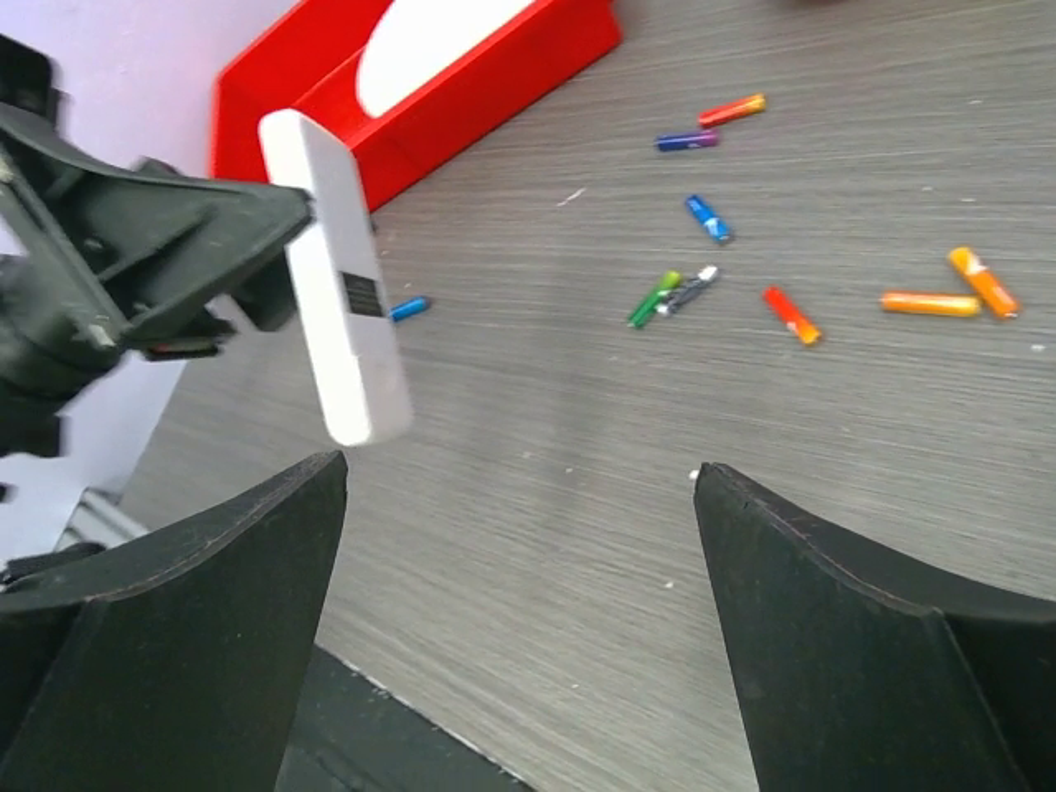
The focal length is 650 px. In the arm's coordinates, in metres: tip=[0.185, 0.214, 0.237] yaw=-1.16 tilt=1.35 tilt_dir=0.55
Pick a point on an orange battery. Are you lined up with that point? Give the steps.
Orange battery: at (966, 263)
Where the gripper would land if lowered vertically: (759, 593)
Offset right in the image ≈ 0.126 m
Offset up in the image ≈ 0.149 m
Image right, in the arm's axes = (cos(yaw), sin(yaw)) = (cos(-1.16), sin(-1.16)) = (0.399, -0.917)
Image up, in the arm's axes = (-sin(yaw), cos(yaw)) = (0.917, 0.399)
Move = offset right × image right + offset up × image up = 0.126 × (0.399, -0.917) + 0.149 × (0.917, 0.399) = (0.187, -0.056) m
Goal = tip + move = (0.185, 0.214) + (0.187, -0.056) = (0.372, 0.158) m
Length of the move = √(0.187² + (-0.056)²) = 0.195 m
Lined up (within 0.02 m)? 0.195 ≥ 0.02, so no
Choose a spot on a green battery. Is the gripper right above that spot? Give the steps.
Green battery: at (672, 279)
Where the gripper would land if lowered vertically: (759, 593)
Offset right in the image ≈ -0.023 m
Offset up in the image ≈ 0.191 m
Image right, in the arm's axes = (cos(yaw), sin(yaw)) = (cos(-1.16), sin(-1.16)) = (0.399, -0.917)
Image up, in the arm's axes = (-sin(yaw), cos(yaw)) = (0.917, 0.399)
Move = offset right × image right + offset up × image up = -0.023 × (0.399, -0.917) + 0.191 × (0.917, 0.399) = (0.166, 0.097) m
Goal = tip + move = (0.185, 0.214) + (0.166, 0.097) = (0.351, 0.311) m
Length of the move = √(0.166² + 0.097²) = 0.192 m
Lined up (within 0.02 m)? 0.192 ≥ 0.02, so no
